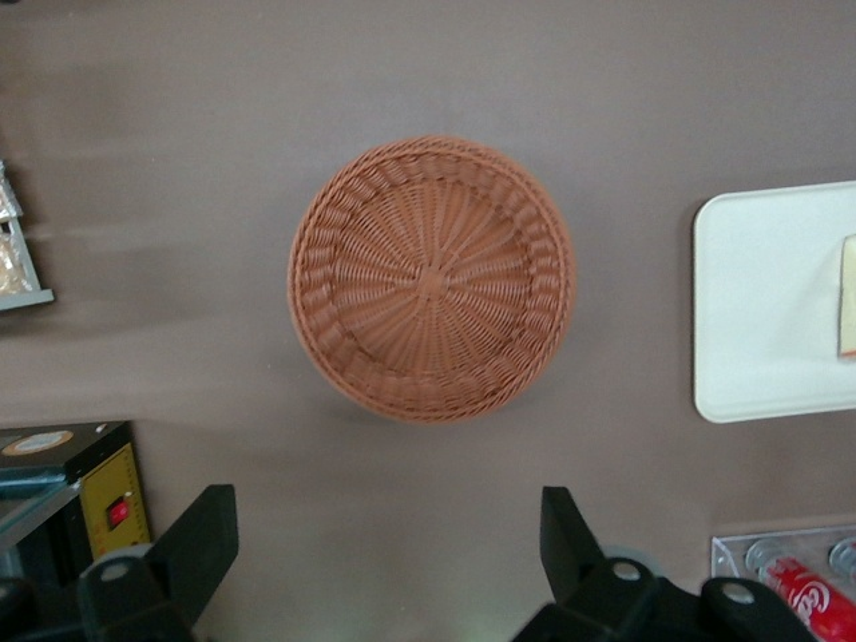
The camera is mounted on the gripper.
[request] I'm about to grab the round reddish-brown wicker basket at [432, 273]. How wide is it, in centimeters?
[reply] 28.9 cm
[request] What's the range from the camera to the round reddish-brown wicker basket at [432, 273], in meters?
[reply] 0.569 m
